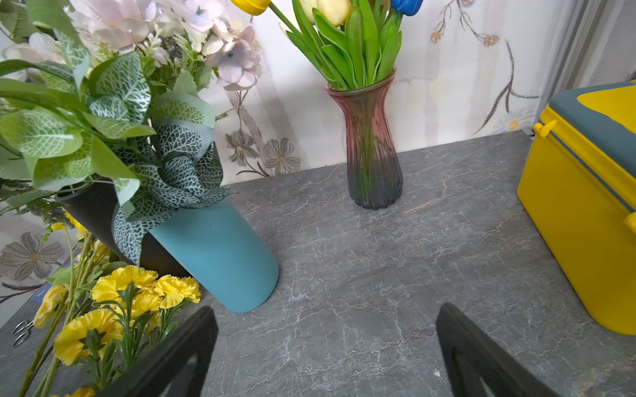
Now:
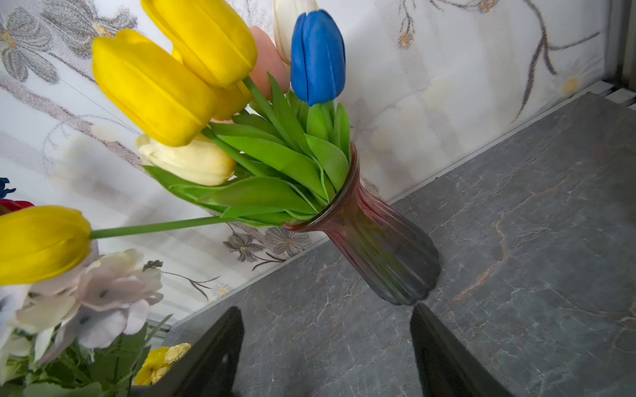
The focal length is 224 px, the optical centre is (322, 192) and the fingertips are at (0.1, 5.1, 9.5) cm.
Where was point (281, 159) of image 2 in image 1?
[369, 32]
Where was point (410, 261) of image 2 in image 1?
[386, 178]
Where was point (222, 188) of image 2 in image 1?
[334, 29]
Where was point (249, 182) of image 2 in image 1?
[344, 37]
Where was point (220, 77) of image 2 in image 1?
out of view
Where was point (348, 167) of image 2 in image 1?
[390, 72]
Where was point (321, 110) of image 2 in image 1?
[396, 22]
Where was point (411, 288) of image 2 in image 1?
[379, 197]
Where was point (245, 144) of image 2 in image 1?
[363, 5]
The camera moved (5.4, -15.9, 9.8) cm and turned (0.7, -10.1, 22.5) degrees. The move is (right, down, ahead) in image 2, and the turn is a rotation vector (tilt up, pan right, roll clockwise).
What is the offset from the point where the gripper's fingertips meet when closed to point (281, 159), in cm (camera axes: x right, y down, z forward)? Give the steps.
Match in image 1: (369, 32)
Lens distortion: small, but non-square pixels can throw off triangulation
Estimated depth ≈ 14.4 cm
Right of the camera = (x − centre x) × depth / focal length = (281 − 322) × 14.4 / 224 = -2.6 cm
Down from the camera = (y − centre y) × depth / focal length = (159 − 192) × 14.4 / 224 = -2.1 cm
Offset = (right, down, depth) − fingertips = (-2.6, -2.1, 14.4) − (0.1, 5.1, 9.5) = (-2.7, -7.2, 4.9) cm
If I closed now, would that point be between the fingertips? no
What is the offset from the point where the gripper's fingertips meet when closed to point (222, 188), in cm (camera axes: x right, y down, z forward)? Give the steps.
Match in image 1: (334, 29)
Lens distortion: small, but non-square pixels can throw off triangulation
Estimated depth ≈ 14.0 cm
Right of the camera = (x − centre x) × depth / focal length = (222 − 322) × 14.0 / 224 = -6.2 cm
Down from the camera = (y − centre y) × depth / focal length = (188 − 192) × 14.0 / 224 = -0.2 cm
Offset = (right, down, depth) − fingertips = (-6.2, -0.2, 14.0) − (0.1, 5.1, 9.5) = (-6.3, -5.3, 4.5) cm
If I closed now, would that point be between the fingertips? no
